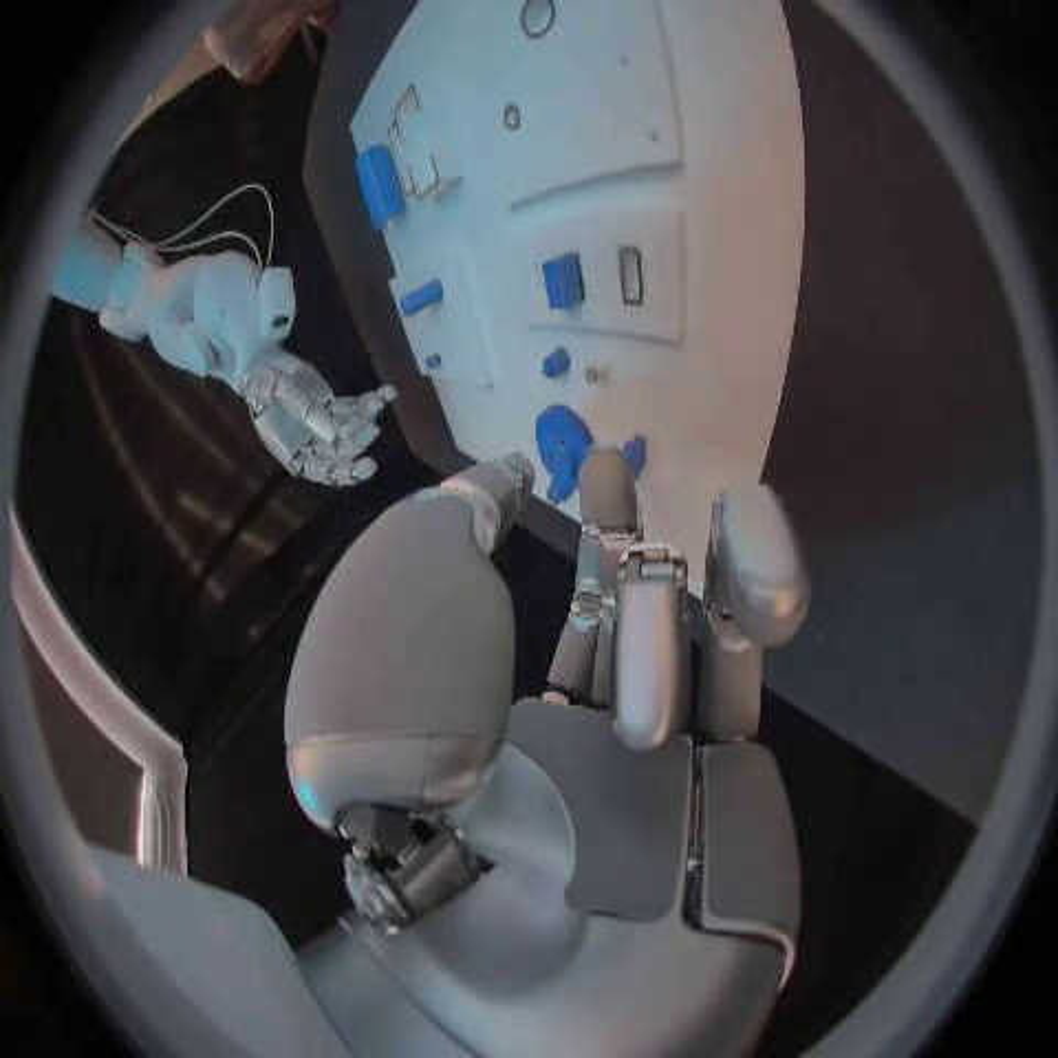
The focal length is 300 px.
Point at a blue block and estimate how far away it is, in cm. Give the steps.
Location: (563, 281)
Opposite edges: (559, 256), (567, 306)
Apparent size = √((567 − 559)² + (306 − 256)²) = 51 px
True size ≈ 2.3 cm
Depth = focal length × true size / apparent size = 300 × 2.3 / 51 = 13.5 cm
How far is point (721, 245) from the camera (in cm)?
9.0
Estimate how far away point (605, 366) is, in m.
0.18
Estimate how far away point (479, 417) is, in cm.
34.3
